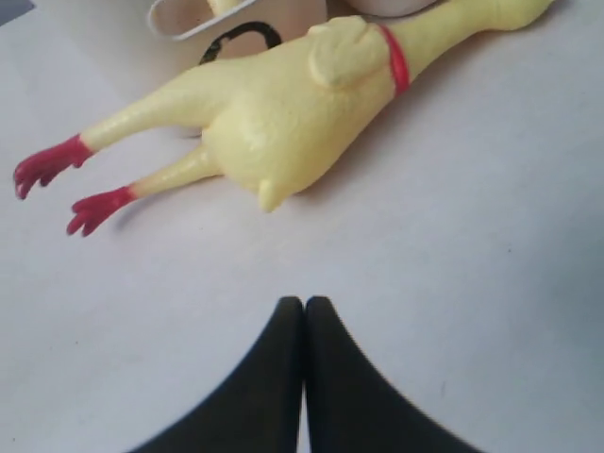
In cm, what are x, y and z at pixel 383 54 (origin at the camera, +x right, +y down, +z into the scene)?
(4.8, -8.8, 27.1)

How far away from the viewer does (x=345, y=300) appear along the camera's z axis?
0.893 ft

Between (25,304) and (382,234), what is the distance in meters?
0.233

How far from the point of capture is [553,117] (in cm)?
30.8

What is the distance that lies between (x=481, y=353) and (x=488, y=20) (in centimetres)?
21.8

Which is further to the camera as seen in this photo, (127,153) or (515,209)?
(127,153)

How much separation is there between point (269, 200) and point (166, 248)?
0.090 meters

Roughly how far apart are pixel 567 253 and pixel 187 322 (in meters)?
0.224

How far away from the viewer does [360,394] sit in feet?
0.242

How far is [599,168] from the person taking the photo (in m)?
0.287

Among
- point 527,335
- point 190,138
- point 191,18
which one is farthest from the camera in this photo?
point 190,138

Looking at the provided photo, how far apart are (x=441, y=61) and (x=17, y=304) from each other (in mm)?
337

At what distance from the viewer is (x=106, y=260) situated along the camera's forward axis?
310 millimetres

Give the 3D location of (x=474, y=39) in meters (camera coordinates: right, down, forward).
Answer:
(0.130, -0.125, 0.350)

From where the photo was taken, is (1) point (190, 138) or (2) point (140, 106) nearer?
(2) point (140, 106)

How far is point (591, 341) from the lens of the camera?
24.4cm

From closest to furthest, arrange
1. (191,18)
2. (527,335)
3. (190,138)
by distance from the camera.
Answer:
(527,335) < (191,18) < (190,138)

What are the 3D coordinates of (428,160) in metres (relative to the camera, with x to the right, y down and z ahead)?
(0.085, -0.030, 0.309)

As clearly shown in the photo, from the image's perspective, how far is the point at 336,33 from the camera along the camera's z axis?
0.860ft

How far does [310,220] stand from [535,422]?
6.38 inches

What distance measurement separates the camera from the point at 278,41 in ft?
1.016

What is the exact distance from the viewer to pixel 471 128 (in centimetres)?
31.5

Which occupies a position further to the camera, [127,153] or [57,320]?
[127,153]
